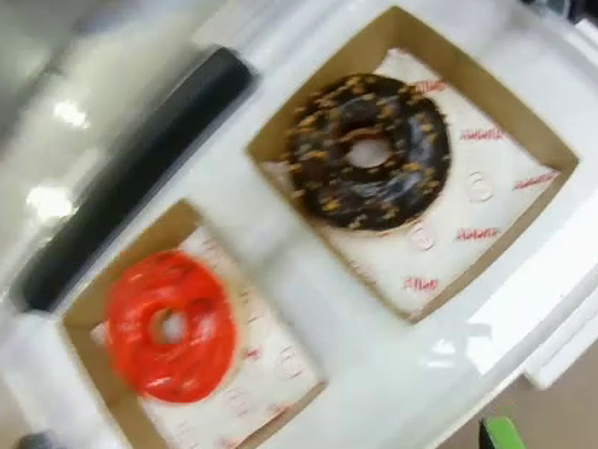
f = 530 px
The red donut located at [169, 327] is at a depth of 0.307 m.
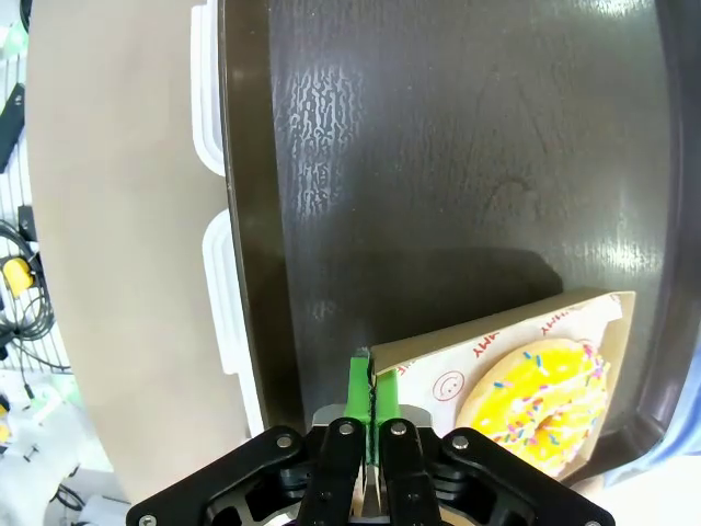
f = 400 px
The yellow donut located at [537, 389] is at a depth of 0.153 m.
